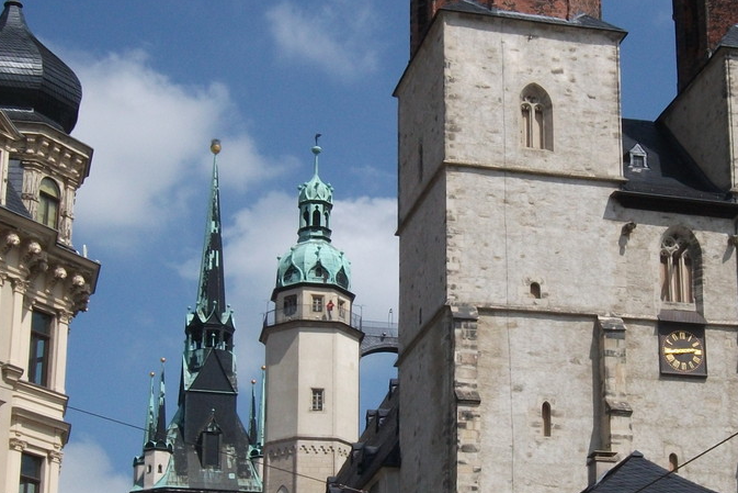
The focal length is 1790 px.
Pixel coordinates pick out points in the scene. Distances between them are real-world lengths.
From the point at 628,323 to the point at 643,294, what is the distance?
93 cm

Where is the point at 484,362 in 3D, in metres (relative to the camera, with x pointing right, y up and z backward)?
(2.75, -2.78, -42.78)

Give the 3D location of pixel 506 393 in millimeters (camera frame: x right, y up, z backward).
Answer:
(3270, -3507, -42654)

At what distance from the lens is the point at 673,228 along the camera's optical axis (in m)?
45.1

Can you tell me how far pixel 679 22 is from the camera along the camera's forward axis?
168 ft

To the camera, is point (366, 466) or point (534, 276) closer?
point (534, 276)

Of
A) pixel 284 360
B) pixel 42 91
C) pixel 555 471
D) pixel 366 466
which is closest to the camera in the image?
pixel 42 91

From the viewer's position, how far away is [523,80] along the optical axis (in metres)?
45.6

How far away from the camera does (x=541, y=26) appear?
46.0m

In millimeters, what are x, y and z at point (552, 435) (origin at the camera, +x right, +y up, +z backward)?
(4359, -4491, -42494)

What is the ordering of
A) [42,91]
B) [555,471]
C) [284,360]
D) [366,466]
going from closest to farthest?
[42,91]
[555,471]
[366,466]
[284,360]

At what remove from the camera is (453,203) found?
4404 centimetres

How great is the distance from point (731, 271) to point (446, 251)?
746 cm

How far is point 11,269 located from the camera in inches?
1103

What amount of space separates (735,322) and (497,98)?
26.9ft

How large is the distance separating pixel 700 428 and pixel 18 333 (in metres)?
20.6

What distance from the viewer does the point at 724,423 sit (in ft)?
143

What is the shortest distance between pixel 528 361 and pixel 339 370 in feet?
119

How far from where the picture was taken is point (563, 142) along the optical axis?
45.2 metres

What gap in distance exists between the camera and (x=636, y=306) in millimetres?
44227

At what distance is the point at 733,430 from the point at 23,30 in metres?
20.4

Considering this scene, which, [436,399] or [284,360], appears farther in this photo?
[284,360]

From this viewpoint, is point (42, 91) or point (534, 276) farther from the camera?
point (534, 276)
